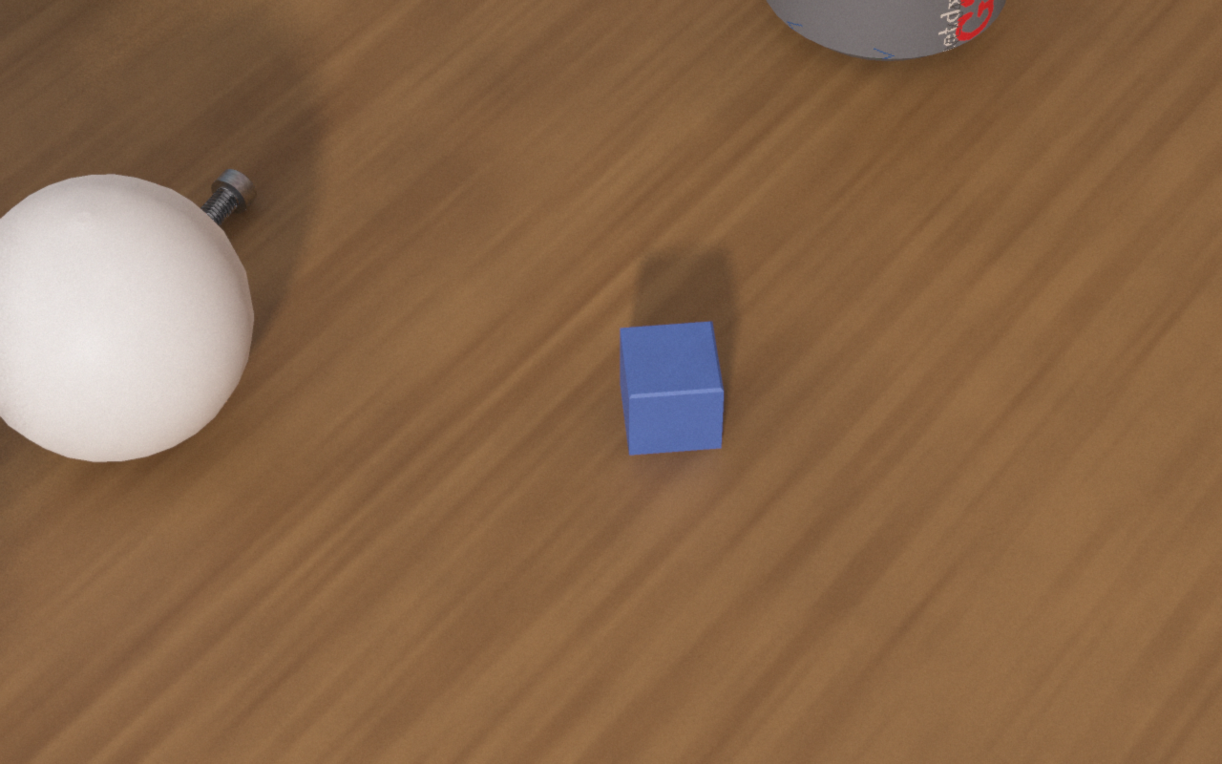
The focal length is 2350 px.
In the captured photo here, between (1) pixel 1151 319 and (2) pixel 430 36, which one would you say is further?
(2) pixel 430 36

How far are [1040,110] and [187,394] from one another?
0.214 metres

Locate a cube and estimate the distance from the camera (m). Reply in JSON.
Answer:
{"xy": [671, 388], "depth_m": 0.466}

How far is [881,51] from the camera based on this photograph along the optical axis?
0.547 metres

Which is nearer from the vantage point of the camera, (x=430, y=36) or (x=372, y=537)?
(x=372, y=537)

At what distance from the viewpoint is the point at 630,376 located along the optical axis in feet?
1.535

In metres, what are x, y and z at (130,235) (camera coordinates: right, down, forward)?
(-0.091, -0.028, 0.444)

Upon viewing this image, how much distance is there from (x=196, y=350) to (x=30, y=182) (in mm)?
107

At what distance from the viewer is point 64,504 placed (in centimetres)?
47.2

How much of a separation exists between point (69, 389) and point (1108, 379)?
0.694 feet

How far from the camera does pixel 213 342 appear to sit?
45.1cm

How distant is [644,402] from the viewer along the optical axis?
466 mm

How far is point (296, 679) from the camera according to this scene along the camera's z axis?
0.444 metres

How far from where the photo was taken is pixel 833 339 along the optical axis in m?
0.499

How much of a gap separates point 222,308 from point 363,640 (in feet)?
0.227

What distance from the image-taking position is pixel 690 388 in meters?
0.466

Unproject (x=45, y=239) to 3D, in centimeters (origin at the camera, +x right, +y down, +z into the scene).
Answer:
(-10.6, -2.7, 44.2)
